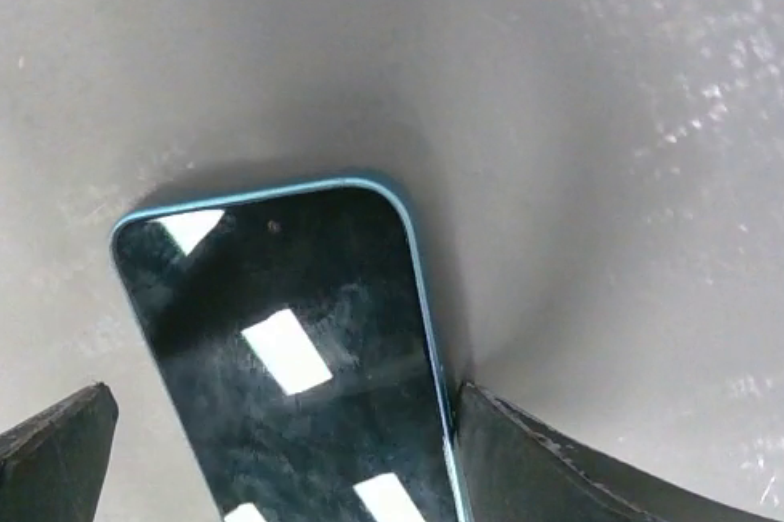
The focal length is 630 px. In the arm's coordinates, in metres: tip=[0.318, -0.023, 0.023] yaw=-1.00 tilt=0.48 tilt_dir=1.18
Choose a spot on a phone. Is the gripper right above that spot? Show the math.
Phone: pixel (278, 300)
Where the gripper would land: (287, 396)
Offset right in the image ≈ -0.001 m
Offset up in the image ≈ 0.026 m
Image right, in the arm's axes = (cos(yaw), sin(yaw)) = (cos(-1.00), sin(-1.00)) = (0.540, -0.841)
Image up, in the arm's axes = (-sin(yaw), cos(yaw)) = (0.841, 0.540)
Move = offset right * image right + offset up * image up = -0.001 * (0.540, -0.841) + 0.026 * (0.841, 0.540) = (0.021, 0.015) m
New position = tip + move = (0.318, -0.023) + (0.021, 0.015) = (0.339, -0.008) m
Distance to move = sqrt(0.021^2 + 0.015^2) = 0.026 m
Lined up (within 0.02 m)? 0.026 >= 0.02, so no
